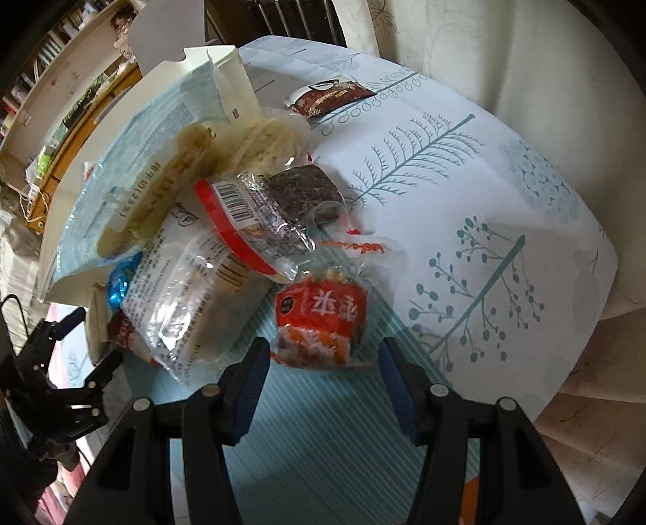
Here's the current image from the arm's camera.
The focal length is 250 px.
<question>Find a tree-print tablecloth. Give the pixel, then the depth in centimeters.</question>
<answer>x=485, y=210, 13.3 cm</answer>
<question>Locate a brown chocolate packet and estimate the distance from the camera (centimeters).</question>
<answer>x=331, y=97, 17.0 cm</answer>
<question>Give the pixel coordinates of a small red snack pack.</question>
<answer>x=321, y=323</answer>
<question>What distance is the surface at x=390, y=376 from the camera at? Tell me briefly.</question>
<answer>Maybe 9.6 cm.</answer>
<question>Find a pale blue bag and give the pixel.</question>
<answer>x=131, y=180</answer>
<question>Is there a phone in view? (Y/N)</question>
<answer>N</answer>
